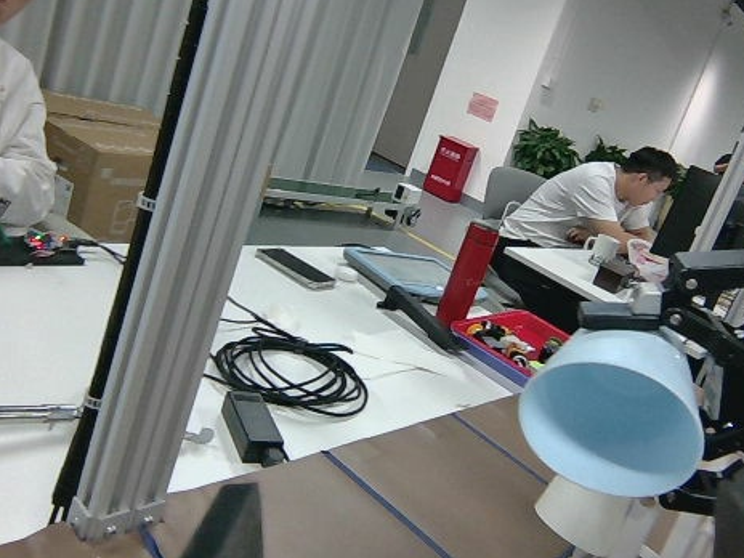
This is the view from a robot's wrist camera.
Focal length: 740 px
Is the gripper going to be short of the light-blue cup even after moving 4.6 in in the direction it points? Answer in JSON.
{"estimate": true}
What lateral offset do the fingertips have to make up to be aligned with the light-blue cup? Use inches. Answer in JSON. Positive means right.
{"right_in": 3.2}
